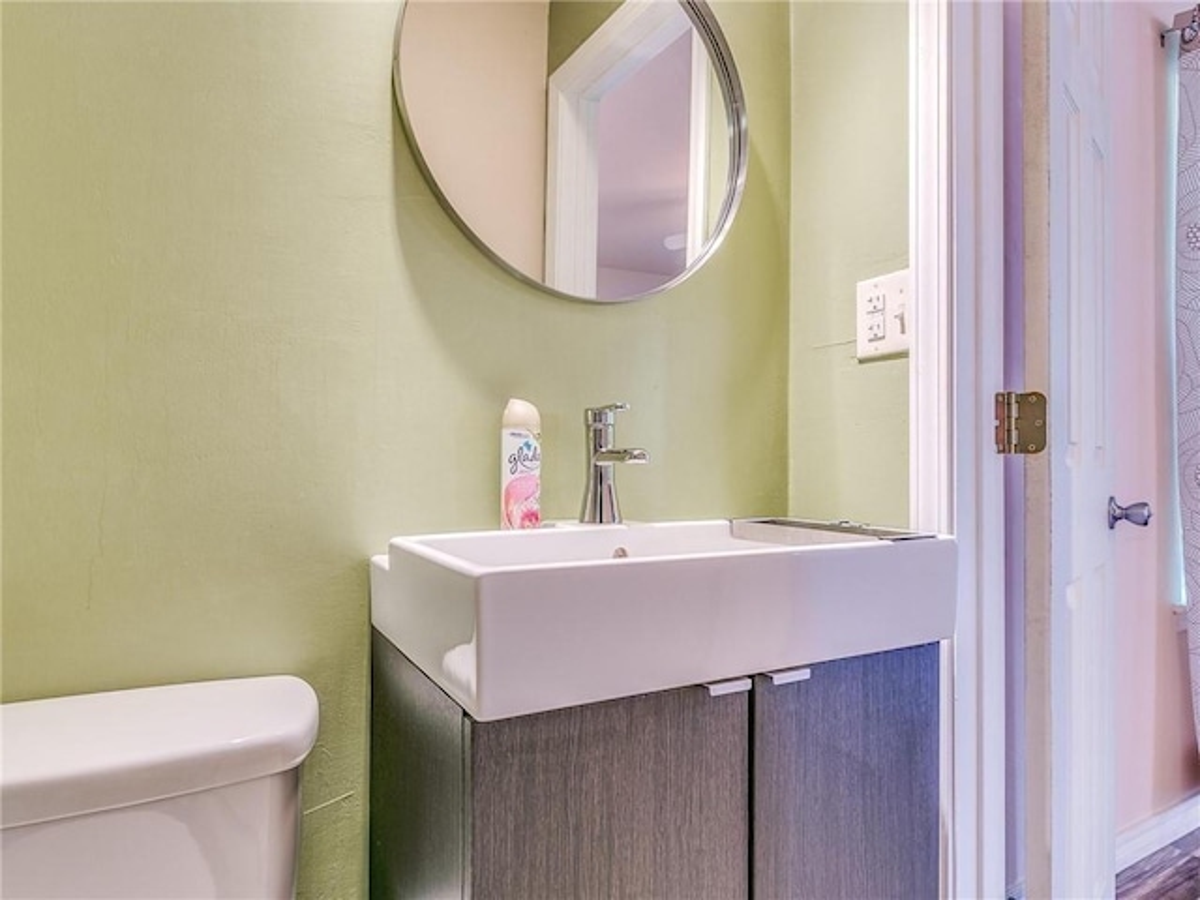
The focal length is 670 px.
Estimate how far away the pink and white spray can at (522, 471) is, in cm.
93.8
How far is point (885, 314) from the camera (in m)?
1.036
